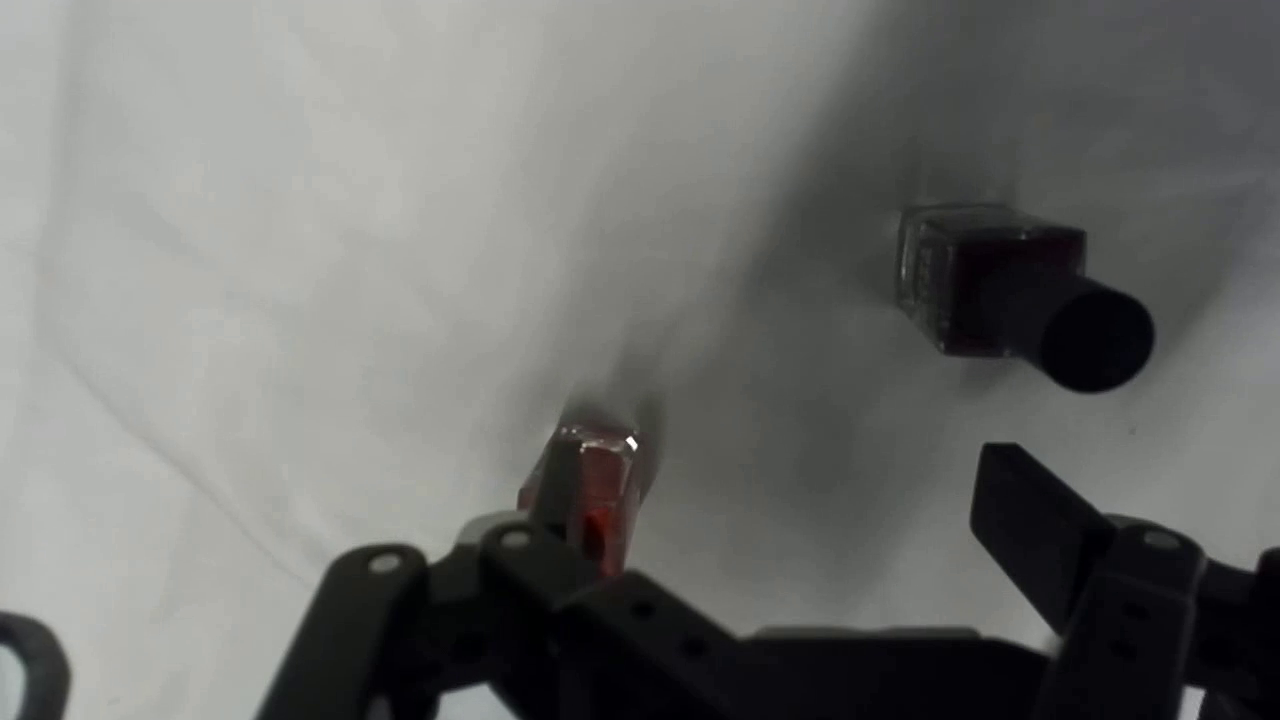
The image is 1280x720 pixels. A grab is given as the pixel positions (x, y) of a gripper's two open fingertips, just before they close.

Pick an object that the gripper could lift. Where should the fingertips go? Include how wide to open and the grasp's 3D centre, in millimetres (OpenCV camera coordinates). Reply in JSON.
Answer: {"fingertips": [[961, 385], [1086, 210]], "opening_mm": 40, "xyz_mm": [74, -12, 144]}

